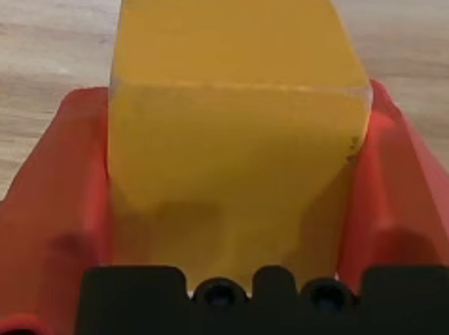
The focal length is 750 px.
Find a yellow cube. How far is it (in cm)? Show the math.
Location: (237, 84)
Endpoints: (108, 131), (361, 142)
Apparent span = sqrt((361 - 108)^2 + (142 - 131)^2) = 253 px
Physical span ≈ 4.1 cm
Depth = focal length * physical span / apparent span = 750 * 4.1 / 253 = 12.2 cm
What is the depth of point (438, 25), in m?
0.200
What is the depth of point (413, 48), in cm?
20.4
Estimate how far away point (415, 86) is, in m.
0.210
